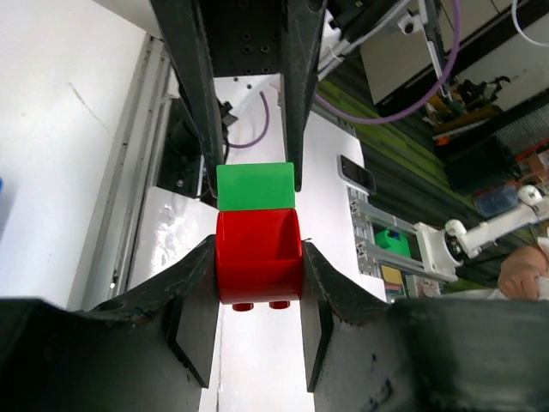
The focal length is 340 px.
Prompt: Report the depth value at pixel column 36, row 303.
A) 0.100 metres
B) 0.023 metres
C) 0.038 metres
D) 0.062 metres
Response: C

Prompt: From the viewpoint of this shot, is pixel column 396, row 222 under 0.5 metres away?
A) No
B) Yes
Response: A

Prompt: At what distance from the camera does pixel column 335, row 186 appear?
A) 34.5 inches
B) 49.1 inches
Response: A

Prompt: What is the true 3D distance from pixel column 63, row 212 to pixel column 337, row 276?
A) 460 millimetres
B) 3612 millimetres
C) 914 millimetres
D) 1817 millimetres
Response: A

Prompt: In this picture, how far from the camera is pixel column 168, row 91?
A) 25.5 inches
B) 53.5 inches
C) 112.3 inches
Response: A

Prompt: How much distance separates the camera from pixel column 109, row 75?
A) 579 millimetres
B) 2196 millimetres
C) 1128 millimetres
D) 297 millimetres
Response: A

